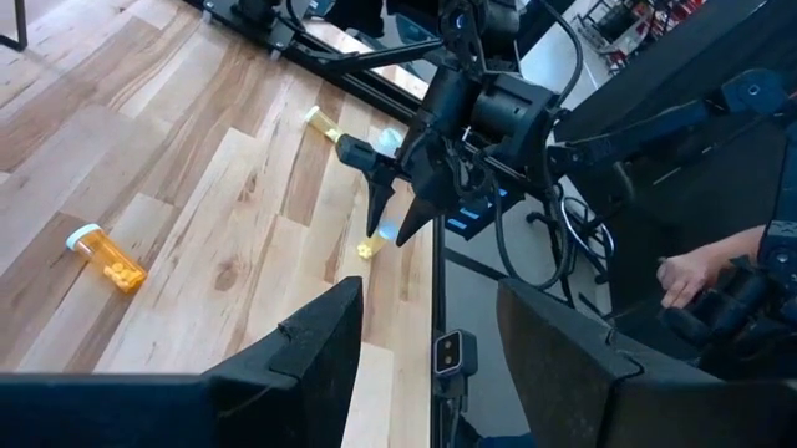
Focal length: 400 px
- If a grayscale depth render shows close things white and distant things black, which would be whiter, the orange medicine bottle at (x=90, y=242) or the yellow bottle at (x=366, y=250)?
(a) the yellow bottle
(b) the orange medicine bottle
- (b)
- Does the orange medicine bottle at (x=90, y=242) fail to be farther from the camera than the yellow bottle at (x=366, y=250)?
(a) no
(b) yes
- (b)
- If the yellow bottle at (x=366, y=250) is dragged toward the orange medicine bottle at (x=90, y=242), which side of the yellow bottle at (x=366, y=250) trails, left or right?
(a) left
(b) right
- (b)
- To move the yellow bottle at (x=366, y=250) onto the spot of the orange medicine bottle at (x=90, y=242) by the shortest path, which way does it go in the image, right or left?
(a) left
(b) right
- (a)
